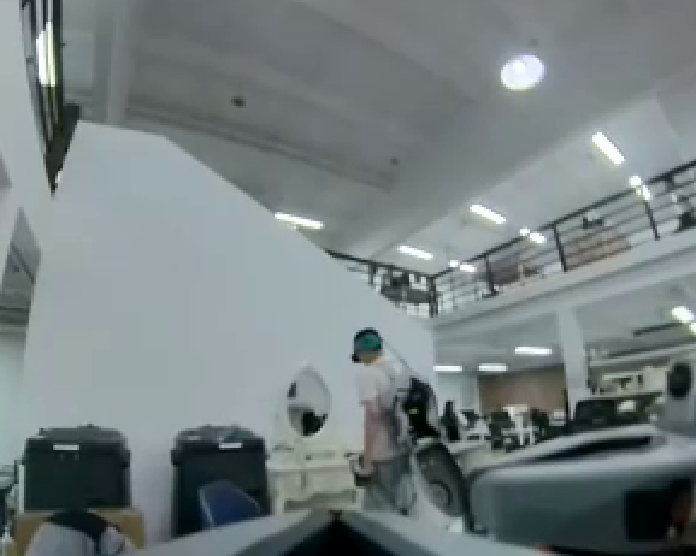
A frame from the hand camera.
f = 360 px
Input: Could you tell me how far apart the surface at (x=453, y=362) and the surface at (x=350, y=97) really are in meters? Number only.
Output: 5.45
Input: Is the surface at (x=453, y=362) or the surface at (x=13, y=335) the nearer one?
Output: surface at (x=13, y=335)
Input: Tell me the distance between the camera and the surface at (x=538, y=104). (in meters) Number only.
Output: 4.78
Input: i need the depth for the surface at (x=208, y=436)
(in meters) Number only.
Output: 1.85
